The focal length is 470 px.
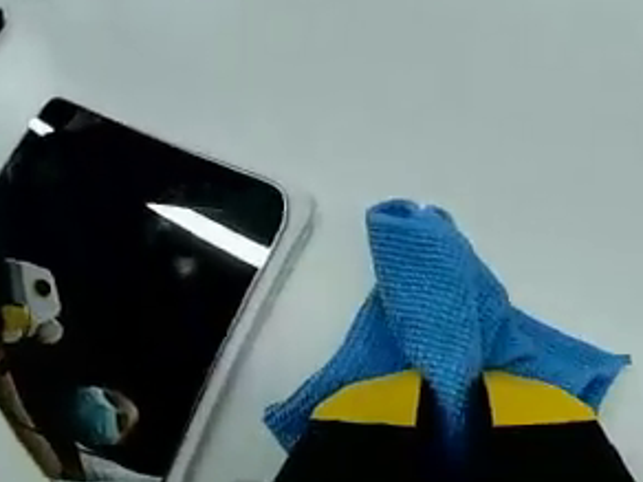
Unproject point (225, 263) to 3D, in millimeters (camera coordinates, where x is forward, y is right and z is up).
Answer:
(162, -34, -8)

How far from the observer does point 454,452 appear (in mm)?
94

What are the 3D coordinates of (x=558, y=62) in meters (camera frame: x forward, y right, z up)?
(0.156, 0.092, 0.070)

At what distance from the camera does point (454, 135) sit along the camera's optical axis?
0.157m

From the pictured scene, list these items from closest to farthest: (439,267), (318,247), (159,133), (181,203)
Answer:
(439,267), (318,247), (181,203), (159,133)

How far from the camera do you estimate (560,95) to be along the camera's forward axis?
0.149 m

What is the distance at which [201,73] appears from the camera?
221mm

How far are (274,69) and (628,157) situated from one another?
15.6cm

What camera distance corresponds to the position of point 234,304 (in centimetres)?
15.4

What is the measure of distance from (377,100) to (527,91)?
59 millimetres

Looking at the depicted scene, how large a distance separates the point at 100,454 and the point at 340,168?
144 mm

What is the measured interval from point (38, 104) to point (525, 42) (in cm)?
31.5

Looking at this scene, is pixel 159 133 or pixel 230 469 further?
pixel 159 133

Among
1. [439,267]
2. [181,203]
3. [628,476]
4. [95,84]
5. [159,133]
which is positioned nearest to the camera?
[628,476]

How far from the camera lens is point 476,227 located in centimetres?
14.0

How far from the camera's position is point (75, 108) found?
0.812 ft

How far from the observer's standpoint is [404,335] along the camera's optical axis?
0.108 meters

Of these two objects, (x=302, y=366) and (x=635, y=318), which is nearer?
(x=635, y=318)

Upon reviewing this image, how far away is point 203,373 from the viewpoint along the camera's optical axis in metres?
0.147

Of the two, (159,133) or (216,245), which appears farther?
(159,133)

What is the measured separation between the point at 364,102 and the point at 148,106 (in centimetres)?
11.9

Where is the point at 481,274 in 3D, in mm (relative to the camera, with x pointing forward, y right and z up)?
(111, 39, -9)

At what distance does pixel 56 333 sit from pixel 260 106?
5.37 inches
